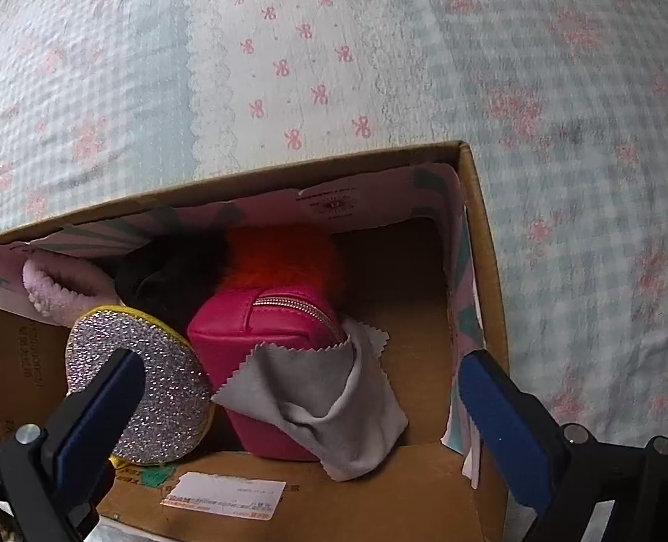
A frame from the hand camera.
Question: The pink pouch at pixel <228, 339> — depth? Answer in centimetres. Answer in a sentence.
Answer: Its depth is about 15.5 centimetres.

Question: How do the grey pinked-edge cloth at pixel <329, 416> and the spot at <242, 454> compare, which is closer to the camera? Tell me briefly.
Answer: Should be the grey pinked-edge cloth at pixel <329, 416>.

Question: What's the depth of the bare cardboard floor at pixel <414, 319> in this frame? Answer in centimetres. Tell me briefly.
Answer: Roughly 20.9 centimetres from the viewpoint.

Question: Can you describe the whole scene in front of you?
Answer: An open cardboard box sits on a pale patterned fabric with checks, flowers and little pink bows. Inside are a bright pink zippered pouch partly covered by a grey cloth, a round silver glittery item with yellow edging, and some fluffy or soft things in orange-red, black and pale pink. My two gripper fingers, with blue pads, are visible at the lower left and right.

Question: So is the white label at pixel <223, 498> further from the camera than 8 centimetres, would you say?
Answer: yes

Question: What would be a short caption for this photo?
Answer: Small pouches and soft items in a cardboard box

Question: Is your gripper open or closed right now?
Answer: Open

